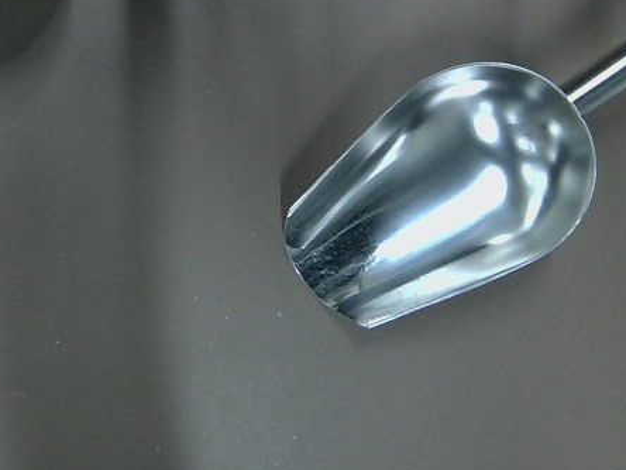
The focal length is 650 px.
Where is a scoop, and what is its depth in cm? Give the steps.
Position in the image: (437, 196)
Endpoints: (450, 68), (540, 258)
Apparent span = √((540 - 450)² + (258 - 68)²) = 210 px
Actual span ≈ 9.8 cm
Depth = focal length · actual span / apparent span = 650 · 9.8 / 210 = 30.3 cm
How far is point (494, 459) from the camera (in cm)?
33.3
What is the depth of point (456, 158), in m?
0.32
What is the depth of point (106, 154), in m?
0.34
